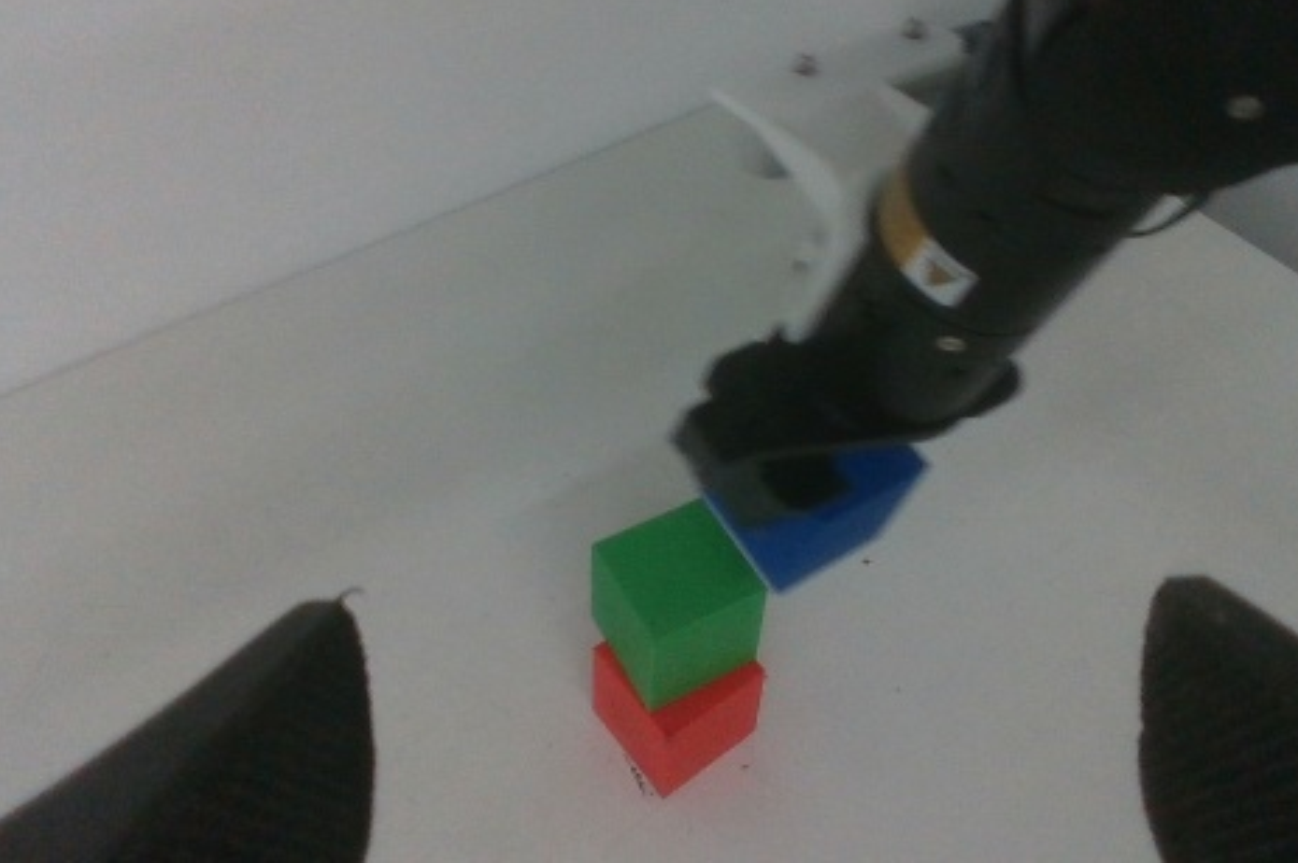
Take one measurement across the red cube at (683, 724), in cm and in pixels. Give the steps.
Actual size ≈ 6.3 cm
Opposite edges: (598, 714), (748, 733)
Size in pixels = sqrt((748 - 598)^2 + (733 - 714)^2) = 151 px
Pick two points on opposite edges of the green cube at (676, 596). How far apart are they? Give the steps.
Actual size ≈ 6.7 cm
Opposite edges: (638, 524), (718, 675)
Size in pixels = sqrt((718 - 638)^2 + (675 - 524)^2) = 171 px
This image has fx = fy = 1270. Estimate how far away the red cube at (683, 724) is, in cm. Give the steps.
Depth = focal length * actual size / size in pixels = 1270 * 6.3 / 151 = 53.0 cm
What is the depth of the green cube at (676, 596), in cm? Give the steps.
Depth = focal length * actual size / size in pixels = 1270 * 6.7 / 171 = 49.8 cm
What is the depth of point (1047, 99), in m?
0.248
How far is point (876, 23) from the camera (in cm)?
94.6
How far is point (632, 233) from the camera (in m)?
0.769
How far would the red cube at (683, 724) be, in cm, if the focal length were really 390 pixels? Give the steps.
Depth = focal length * actual size / size in pixels = 390 * 6.3 / 151 = 16.3 cm
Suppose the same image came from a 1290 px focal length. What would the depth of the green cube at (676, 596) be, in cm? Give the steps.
Depth = focal length * actual size / size in pixels = 1290 * 6.7 / 171 = 50.5 cm
